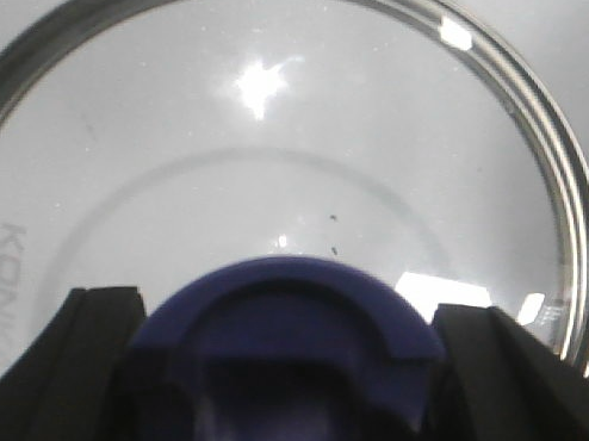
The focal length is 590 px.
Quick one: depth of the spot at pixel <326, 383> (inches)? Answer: Roughly 3.7 in.
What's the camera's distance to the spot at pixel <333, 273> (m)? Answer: Depth: 0.094 m.
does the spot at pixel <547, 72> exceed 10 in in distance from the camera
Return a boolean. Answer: false
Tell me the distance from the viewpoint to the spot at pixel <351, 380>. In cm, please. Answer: 9.5 cm or so.
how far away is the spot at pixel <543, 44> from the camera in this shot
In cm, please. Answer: About 20.8 cm from the camera.
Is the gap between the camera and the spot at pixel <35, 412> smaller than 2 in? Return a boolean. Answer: false
